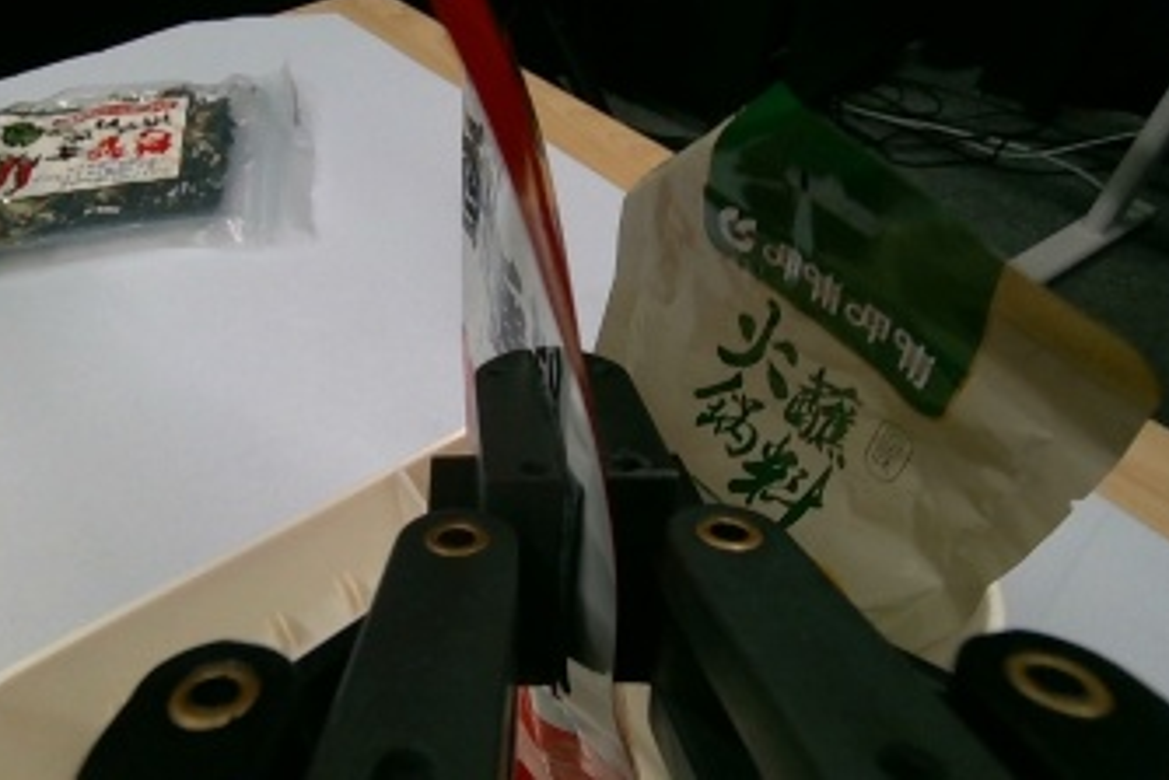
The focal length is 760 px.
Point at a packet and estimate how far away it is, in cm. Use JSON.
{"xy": [894, 400], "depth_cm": 16.3}
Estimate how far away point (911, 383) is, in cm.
15.5
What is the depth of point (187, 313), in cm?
38.2
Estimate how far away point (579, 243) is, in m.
0.407
